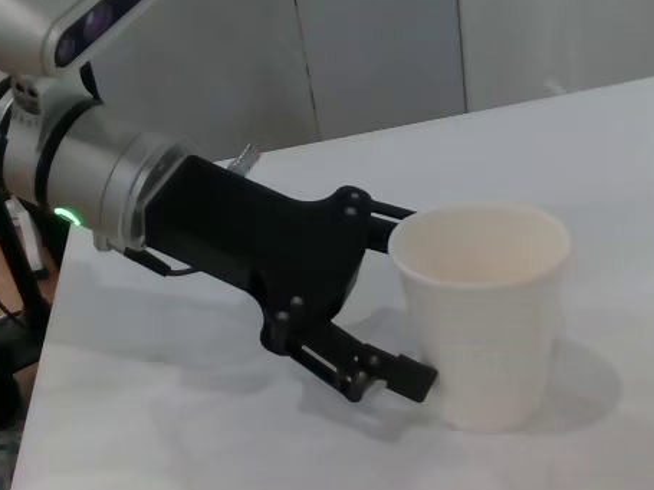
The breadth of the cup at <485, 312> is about 6.1 centimeters.
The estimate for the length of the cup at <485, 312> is 10.0 centimeters.
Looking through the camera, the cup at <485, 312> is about 34.4 centimeters away.
